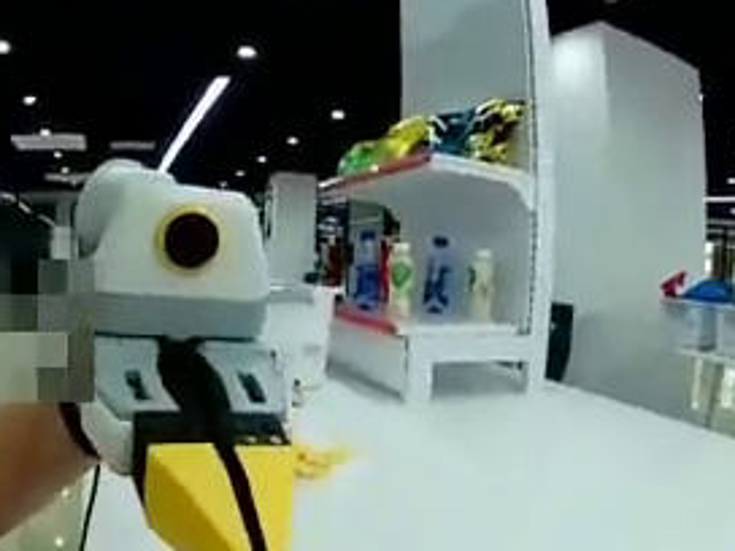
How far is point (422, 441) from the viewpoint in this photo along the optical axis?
93.1 cm

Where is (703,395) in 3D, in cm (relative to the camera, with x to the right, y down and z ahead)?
(169.4, 51.7, 243.2)

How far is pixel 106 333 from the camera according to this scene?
214 millimetres

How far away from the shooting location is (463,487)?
733mm

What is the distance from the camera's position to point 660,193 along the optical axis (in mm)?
2990

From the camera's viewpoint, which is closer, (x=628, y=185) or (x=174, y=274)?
(x=174, y=274)

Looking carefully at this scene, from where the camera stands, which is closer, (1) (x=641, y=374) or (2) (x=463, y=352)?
(2) (x=463, y=352)

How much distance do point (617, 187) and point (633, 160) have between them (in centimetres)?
23.9

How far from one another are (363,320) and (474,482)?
0.614m

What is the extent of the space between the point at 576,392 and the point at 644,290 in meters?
1.834

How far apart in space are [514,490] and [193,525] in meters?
0.685

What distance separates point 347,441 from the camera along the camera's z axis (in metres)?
0.917

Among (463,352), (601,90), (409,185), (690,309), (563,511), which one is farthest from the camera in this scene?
(601,90)

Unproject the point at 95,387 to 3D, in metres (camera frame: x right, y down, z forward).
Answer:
(-0.095, 0.038, 0.180)

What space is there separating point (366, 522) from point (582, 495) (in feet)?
1.043

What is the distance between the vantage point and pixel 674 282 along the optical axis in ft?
8.553

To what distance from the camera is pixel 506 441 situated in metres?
0.951

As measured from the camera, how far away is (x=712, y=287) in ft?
8.012

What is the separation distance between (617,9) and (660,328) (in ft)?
6.445

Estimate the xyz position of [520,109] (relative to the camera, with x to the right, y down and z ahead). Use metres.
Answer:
(0.383, -0.415, 1.338)

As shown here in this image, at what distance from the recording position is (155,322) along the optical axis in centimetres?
22.2

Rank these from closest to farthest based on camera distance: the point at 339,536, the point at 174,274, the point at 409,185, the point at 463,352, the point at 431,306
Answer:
the point at 174,274
the point at 339,536
the point at 463,352
the point at 409,185
the point at 431,306

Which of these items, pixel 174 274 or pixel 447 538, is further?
pixel 447 538
